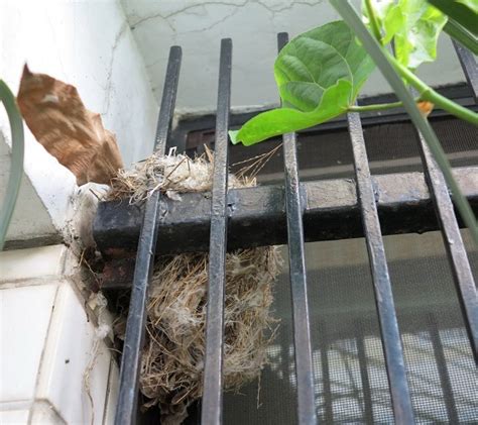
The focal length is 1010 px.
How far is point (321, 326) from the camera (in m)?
0.82
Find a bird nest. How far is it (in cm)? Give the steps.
Pixel: (191, 295)
Edges: (181, 422), (187, 157)
Size in pixels = √((187 - 181)² + (422 - 157)²) = 265 px
Real size ≈ 19.9 cm
Depth = focal length · real size / size in pixels = 1010 · 19.9 / 265 = 75.8 cm
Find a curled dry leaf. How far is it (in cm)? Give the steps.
Pixel: (68, 128)
Edges: (22, 75), (112, 178)
Size in pixels = √((112 - 22)² + (178 - 75)²) = 137 px
Real size ≈ 9.6 cm
Depth = focal length · real size / size in pixels = 1010 · 9.6 / 137 = 70.8 cm
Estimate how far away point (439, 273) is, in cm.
83.7
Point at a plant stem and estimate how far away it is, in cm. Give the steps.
Pixel: (377, 106)
Edges: (348, 110), (420, 100)
Size in pixels = √((420 - 348)² + (110 - 100)²) = 73 px
Real size ≈ 4.2 cm
Depth = focal length · real size / size in pixels = 1010 · 4.2 / 73 = 58.1 cm
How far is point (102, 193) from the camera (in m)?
0.79
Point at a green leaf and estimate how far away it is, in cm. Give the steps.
Pixel: (312, 82)
Edges: (245, 144), (355, 39)
Size in pixels = √((355 - 245)² + (144 - 39)²) = 152 px
Real size ≈ 9.7 cm
Depth = focal length · real size / size in pixels = 1010 · 9.7 / 152 = 64.5 cm
